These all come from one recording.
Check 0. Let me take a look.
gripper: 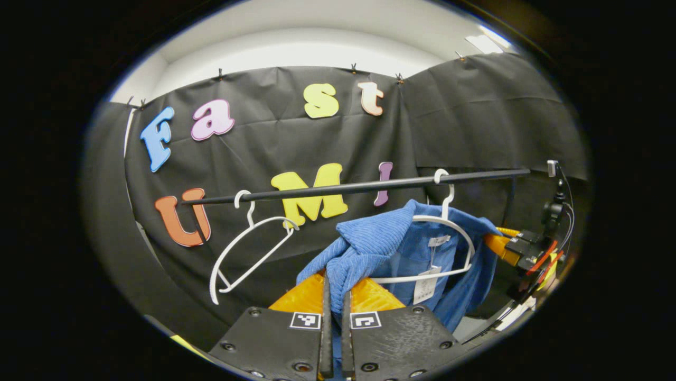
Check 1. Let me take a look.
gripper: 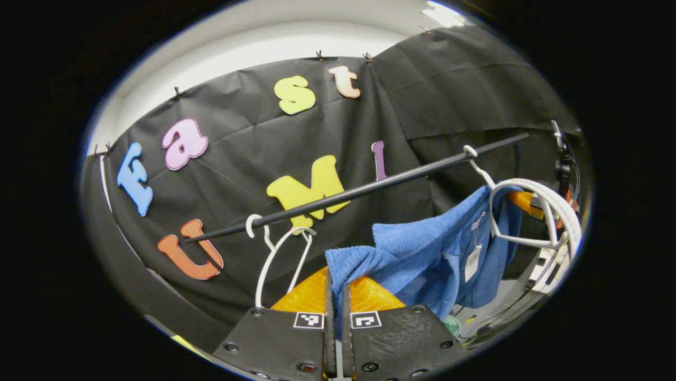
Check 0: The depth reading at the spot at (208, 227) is 55.3 cm.
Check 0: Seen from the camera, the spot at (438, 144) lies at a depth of 76.6 cm.
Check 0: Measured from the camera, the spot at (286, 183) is 67.3 cm away.
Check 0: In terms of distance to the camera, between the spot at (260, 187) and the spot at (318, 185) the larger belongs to the spot at (318, 185).
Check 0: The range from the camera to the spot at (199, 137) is 49.4 cm.
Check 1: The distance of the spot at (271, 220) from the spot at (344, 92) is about 78.7 cm.
